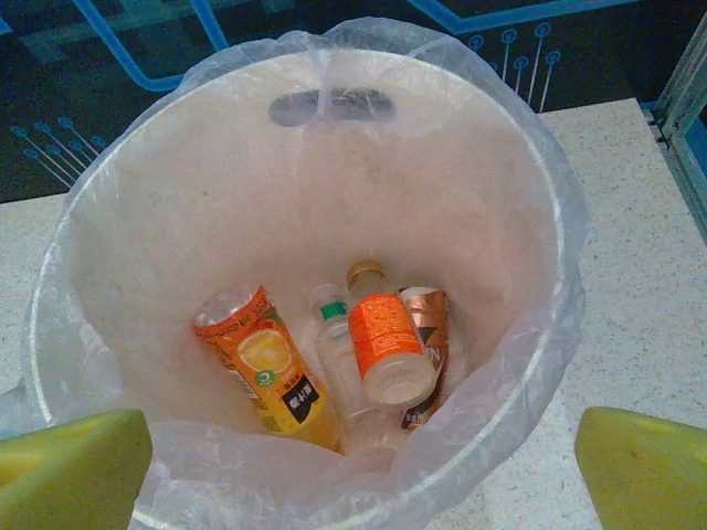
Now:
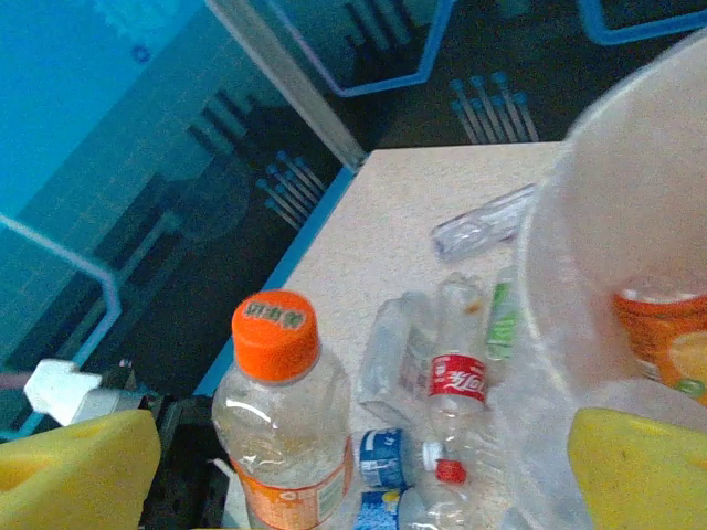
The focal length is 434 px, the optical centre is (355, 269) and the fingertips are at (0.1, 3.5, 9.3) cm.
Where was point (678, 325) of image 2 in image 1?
[235, 336]
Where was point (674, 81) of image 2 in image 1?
[147, 150]
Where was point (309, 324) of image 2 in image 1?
out of view
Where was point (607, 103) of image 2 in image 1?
[93, 174]
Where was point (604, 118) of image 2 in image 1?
[98, 186]
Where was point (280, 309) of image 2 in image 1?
out of view
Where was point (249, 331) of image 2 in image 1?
out of view
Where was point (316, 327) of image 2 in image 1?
out of view
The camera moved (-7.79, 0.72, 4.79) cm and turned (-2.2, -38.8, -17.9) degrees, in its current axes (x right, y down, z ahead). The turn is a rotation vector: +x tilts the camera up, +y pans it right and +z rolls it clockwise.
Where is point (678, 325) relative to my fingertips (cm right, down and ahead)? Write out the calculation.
Match in image 1: (235, 336)
Lens distortion: small
Without the rotation = (235, 336) rotated by (2.2, 38.8, 17.9) degrees = (523, 328)
Shift in x = 523 − 678 = -155 px
Pixels from centre = 523 − 355 = 168 px
Depth = (focal length × move right − pixels from centre × move ahead) ÷ shift = (434 × (-7.79) − 168 × 4.79) ÷ (-155) = (-3380.86 − 804.72) ÷ (-155) = -4185.58 ÷ (-155) = 27.0 cm
Right of the camera ≈ 20.4 cm
Down from the camera ≈ 3.5 cm
From the fingertips = (right, down, depth) − fingertips = (20.4, 3.5, 27.0) − (0.1, 3.5, 9.3) = (20.3, 0.0, 17.7) cm
Between the fingers? no
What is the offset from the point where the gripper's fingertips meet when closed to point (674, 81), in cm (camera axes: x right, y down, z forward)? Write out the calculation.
Match in image 1: (147, 150)
Lens distortion: small
Without the rotation = (147, 150) rotated by (2.2, 38.8, 17.9) degrees = (499, 128)
Shift in x = 499 − 674 = -175 px
Pixels from centre = 499 − 355 = 144 px
Depth = (focal length × move right − pixels from centre × move ahead) ÷ shift = (434 × (-7.79) − 144 × 4.79) ÷ (-175) = (-3380.86 − 689.76) ÷ (-175) = -4070.62 ÷ (-175) = 23.3 cm
Right of the camera ≈ 17.4 cm
Down from the camera ≈ -10.3 cm
From the fingertips = (right, down, depth) − fingertips = (17.4, -10.3, 23.3) − (0.1, 3.5, 9.3) = (17.3, -13.8, 14.0) cm
Between the fingers? no
